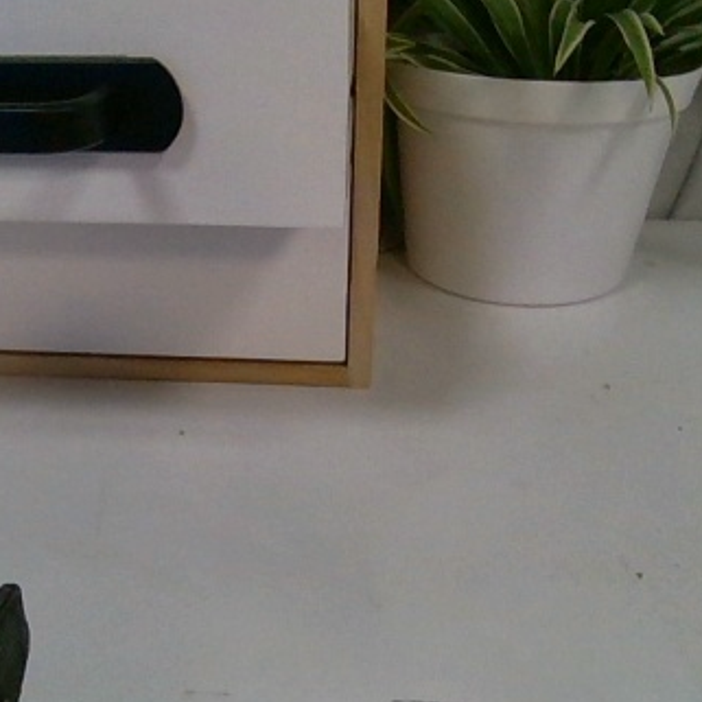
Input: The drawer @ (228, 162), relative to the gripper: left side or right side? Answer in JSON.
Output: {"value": "left"}
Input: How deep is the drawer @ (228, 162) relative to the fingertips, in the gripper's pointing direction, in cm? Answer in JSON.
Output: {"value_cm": 22.0}
